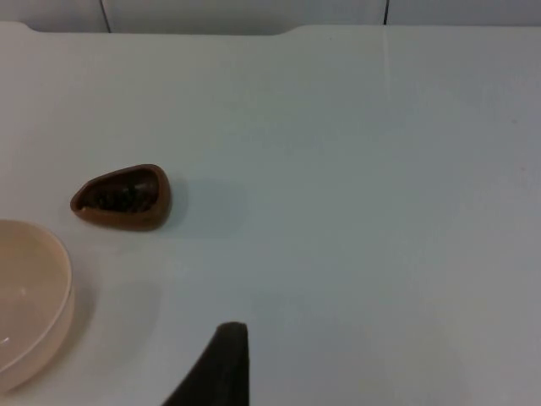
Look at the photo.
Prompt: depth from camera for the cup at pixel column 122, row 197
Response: ~50.5 centimeters

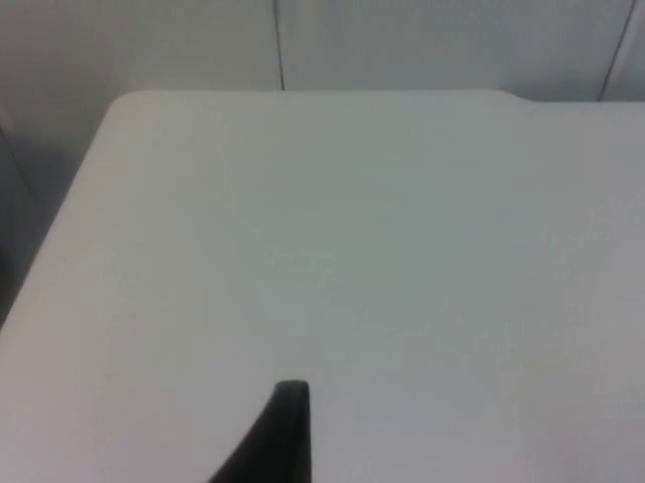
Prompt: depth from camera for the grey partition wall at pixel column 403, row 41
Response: ~72.8 centimeters

